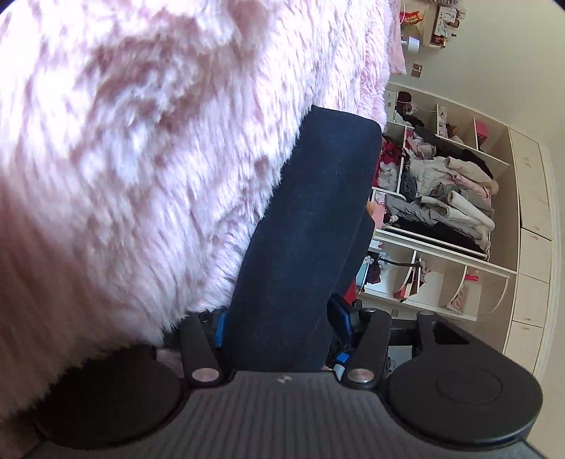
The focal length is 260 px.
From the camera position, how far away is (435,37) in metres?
1.357

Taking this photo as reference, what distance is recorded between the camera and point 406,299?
2140 millimetres

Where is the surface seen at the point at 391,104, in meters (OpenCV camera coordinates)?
(1.069, -1.297, 2.234)

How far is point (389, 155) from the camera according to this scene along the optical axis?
214.0 centimetres

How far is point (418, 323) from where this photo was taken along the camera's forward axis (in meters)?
0.084

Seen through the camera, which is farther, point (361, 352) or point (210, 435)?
point (361, 352)

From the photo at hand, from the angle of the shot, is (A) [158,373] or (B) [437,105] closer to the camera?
(A) [158,373]

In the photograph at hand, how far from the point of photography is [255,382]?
5.9cm

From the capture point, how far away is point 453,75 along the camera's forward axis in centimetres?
173.7

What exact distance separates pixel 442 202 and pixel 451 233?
0.256m

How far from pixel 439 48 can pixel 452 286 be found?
6.870 ft

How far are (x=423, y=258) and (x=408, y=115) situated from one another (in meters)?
1.484

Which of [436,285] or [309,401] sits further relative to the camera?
[436,285]

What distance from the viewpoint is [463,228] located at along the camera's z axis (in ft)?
5.812

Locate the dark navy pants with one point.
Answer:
(310, 226)

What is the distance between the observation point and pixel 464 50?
4.656 feet

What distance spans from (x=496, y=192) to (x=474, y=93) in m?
0.999

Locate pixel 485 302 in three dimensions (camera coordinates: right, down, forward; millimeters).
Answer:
(1889, 619, 1880)
